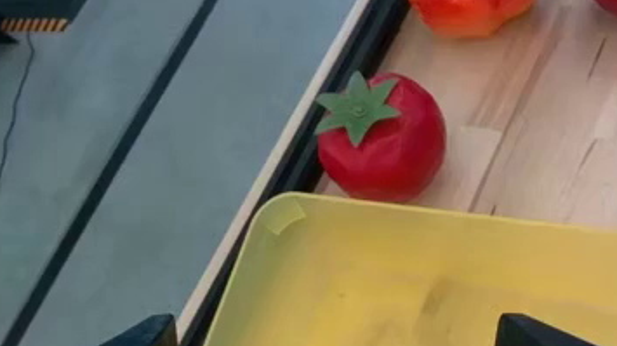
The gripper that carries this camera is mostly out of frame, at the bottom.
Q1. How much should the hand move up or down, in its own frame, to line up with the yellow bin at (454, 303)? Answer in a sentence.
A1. The up/down move of the end effector in its own frame that lines it up with the yellow bin at (454, 303) is 0.067 m down.

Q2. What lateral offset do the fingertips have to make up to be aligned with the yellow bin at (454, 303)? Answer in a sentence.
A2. The left/right displacement of the yellow bin at (454, 303) relative to the tool tip is 0.073 m to the right.

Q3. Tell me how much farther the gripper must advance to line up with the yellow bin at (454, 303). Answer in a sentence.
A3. Only counting the approach direction, the yellow bin at (454, 303) is forward of the fingertip plane by 0.157 m.

